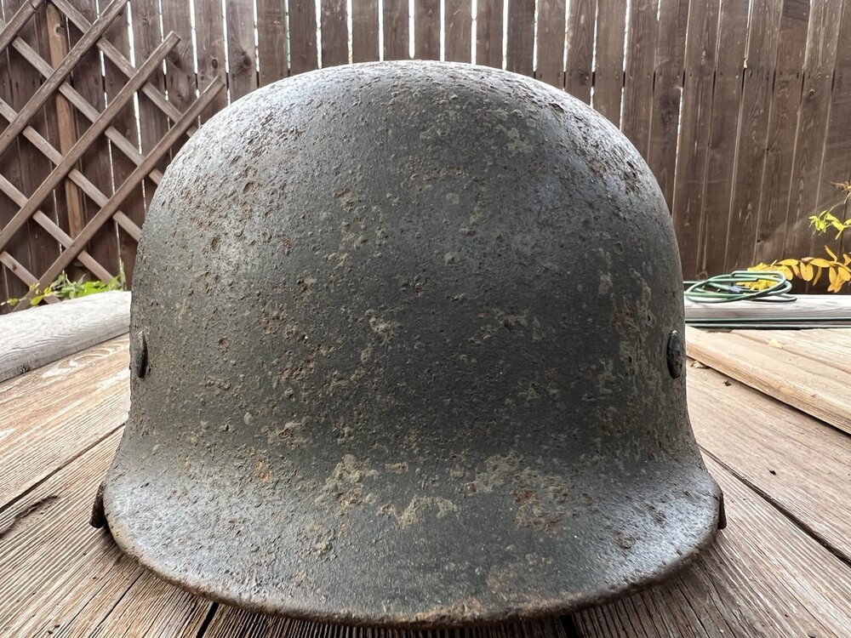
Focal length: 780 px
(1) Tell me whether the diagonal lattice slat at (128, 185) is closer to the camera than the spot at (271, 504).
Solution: No
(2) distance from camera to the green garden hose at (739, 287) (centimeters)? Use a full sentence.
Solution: Seen from the camera, the green garden hose at (739, 287) lies at a depth of 232 cm.
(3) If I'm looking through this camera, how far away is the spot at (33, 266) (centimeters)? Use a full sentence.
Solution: The distance from the camera to the spot at (33, 266) is 263 cm.
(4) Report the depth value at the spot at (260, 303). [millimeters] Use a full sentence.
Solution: Looking through the camera, the spot at (260, 303) is about 880 mm away.
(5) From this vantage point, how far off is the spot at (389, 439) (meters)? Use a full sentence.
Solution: From the lens, the spot at (389, 439) is about 0.87 m away.
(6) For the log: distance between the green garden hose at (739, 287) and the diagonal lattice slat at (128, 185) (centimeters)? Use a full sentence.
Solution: The real-world distance between the green garden hose at (739, 287) and the diagonal lattice slat at (128, 185) is approximately 192 cm.
